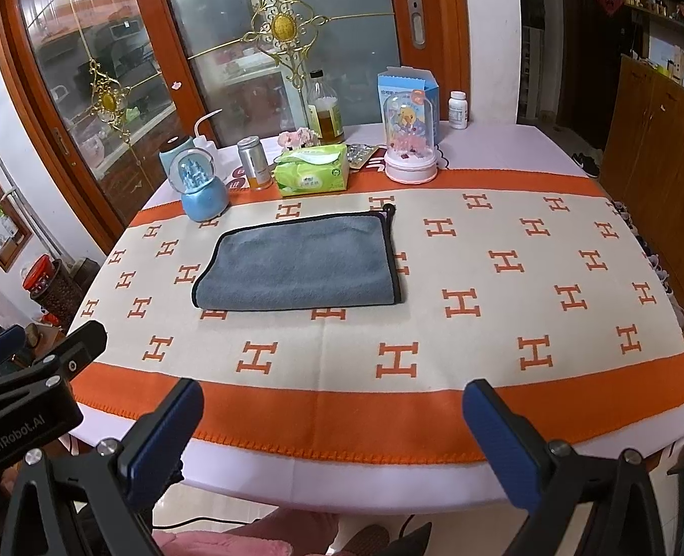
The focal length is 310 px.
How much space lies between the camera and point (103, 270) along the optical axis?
571 millimetres

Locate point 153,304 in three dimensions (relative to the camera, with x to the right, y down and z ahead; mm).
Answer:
(-328, 44, 464)

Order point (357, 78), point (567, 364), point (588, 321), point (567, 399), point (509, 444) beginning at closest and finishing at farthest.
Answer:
1. point (509, 444)
2. point (567, 399)
3. point (567, 364)
4. point (588, 321)
5. point (357, 78)

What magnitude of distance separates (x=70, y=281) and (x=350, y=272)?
1512mm

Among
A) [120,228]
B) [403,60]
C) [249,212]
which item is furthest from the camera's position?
[120,228]

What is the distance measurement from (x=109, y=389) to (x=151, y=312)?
0.156 m

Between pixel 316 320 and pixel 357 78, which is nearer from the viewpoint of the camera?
pixel 316 320

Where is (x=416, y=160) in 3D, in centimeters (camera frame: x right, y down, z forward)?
(14.3, -22.6, 54.9)

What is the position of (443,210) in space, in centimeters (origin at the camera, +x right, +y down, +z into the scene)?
(17.7, -11.8, 50.8)

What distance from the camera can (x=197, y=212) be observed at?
1.884 feet

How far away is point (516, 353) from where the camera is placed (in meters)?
0.321

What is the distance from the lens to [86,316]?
476 millimetres

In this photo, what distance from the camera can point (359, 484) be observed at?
258 mm

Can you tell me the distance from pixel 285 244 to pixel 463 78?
0.693 metres

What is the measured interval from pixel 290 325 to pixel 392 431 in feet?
0.620

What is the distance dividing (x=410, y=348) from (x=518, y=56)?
869 mm

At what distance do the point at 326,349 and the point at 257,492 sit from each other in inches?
7.44

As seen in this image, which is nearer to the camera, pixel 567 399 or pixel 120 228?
pixel 567 399

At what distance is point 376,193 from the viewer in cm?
56.5

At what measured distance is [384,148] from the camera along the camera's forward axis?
0.698 meters

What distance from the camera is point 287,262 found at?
462 mm

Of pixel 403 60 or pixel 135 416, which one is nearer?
pixel 135 416

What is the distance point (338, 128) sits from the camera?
28.19 inches
